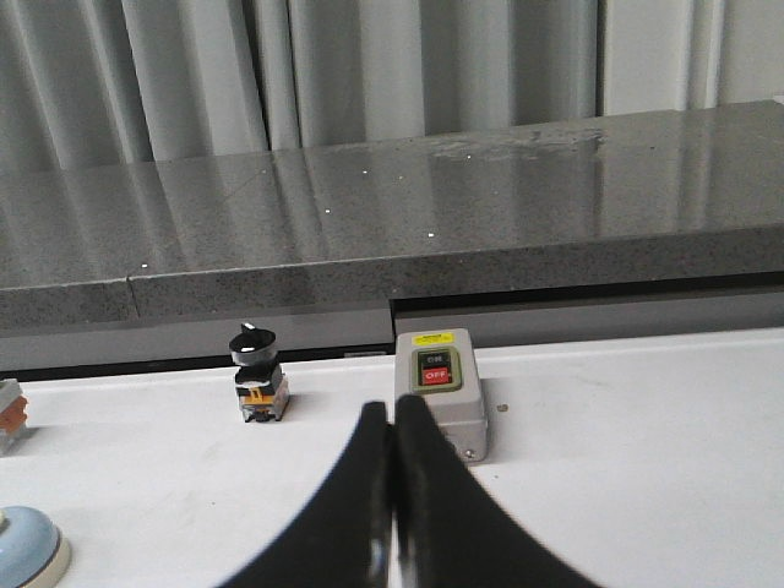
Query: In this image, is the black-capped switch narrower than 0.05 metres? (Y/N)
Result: Y
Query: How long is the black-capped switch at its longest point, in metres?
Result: 0.074
